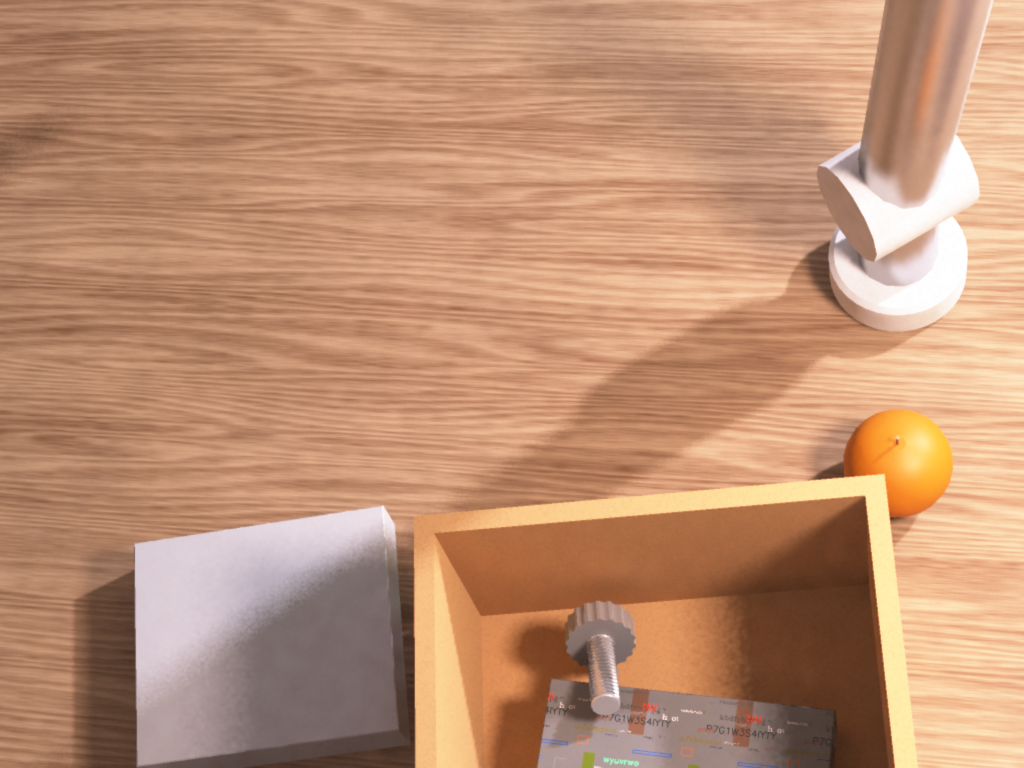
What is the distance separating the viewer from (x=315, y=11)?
67.87 inches

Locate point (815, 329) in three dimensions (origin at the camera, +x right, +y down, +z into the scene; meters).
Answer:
(0.224, -0.040, 1.523)

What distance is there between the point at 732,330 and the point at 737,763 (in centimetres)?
34.5

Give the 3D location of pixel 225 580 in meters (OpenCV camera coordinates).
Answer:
(-0.205, 0.141, 1.476)

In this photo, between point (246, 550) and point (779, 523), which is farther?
point (246, 550)

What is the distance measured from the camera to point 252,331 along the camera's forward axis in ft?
5.262

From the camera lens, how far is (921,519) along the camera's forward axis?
1448mm

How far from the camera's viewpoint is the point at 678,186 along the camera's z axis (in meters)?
1.594

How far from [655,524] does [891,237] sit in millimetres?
260

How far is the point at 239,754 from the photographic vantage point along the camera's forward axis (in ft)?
4.672

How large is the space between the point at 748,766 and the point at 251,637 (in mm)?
363

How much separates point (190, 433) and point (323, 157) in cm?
25.4

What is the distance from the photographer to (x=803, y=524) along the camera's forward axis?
132.4 centimetres

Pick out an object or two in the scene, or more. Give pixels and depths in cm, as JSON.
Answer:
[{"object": "box", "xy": [269, 643], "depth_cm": 144.9}]

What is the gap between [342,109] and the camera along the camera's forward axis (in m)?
1.677

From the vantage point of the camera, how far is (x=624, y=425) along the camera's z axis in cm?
151.7

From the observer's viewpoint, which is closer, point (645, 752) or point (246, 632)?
point (645, 752)

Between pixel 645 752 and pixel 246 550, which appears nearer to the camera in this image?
pixel 645 752
